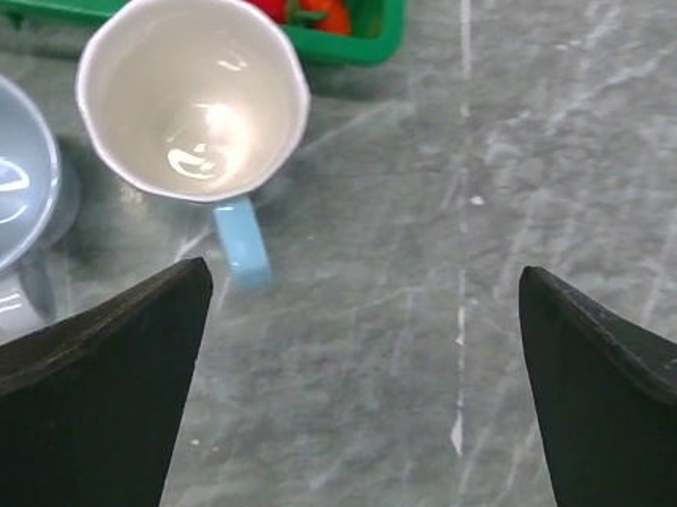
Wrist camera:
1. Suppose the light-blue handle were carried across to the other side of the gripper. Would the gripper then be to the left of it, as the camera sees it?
Yes.
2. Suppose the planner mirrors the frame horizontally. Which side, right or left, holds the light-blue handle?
Right.
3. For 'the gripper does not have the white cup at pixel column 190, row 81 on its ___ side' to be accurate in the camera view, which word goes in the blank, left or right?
Right.
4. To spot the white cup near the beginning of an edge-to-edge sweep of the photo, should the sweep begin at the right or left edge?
Left.
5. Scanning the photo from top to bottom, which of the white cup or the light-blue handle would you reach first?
The white cup.
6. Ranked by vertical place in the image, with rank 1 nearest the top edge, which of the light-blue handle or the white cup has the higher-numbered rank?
The light-blue handle.
